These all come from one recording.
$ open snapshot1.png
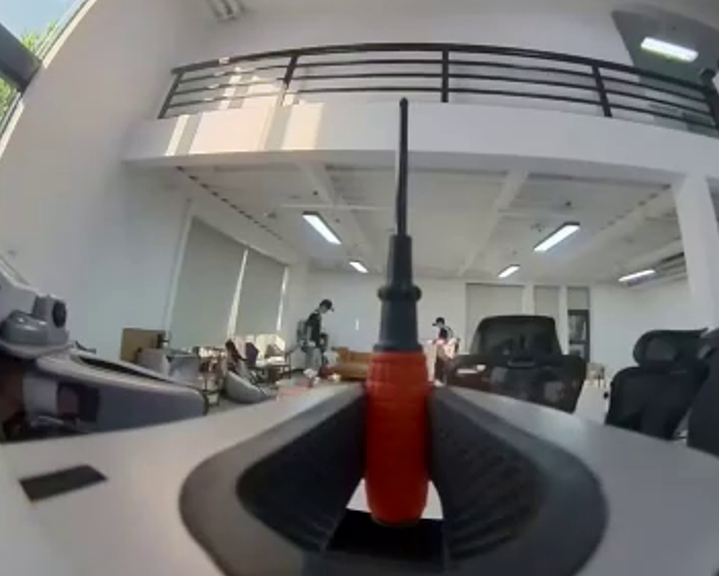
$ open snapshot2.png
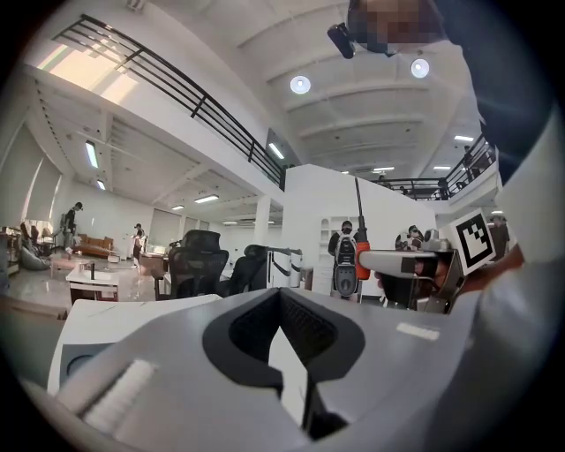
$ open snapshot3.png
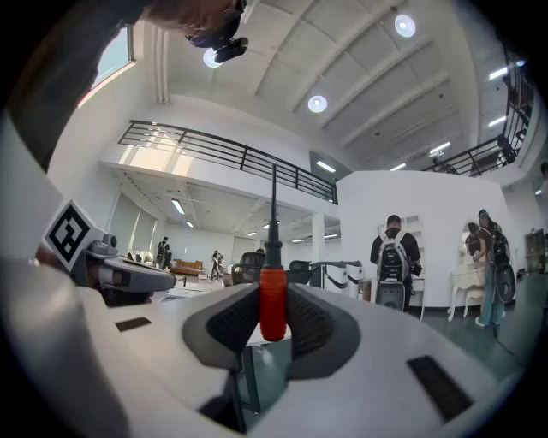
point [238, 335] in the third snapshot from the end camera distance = 18 ft.
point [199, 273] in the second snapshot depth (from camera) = 3 ft.
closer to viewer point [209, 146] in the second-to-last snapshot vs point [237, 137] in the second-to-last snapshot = Point [209, 146] in the second-to-last snapshot.
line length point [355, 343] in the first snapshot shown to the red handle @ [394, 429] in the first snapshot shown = 22 ft.
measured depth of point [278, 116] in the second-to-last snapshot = 13 ft.
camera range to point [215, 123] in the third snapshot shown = 9 ft.
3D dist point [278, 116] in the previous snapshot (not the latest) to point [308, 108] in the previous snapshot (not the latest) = 4 ft.
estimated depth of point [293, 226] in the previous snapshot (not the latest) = 12 ft.
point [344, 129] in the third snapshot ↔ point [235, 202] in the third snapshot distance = 17 ft.
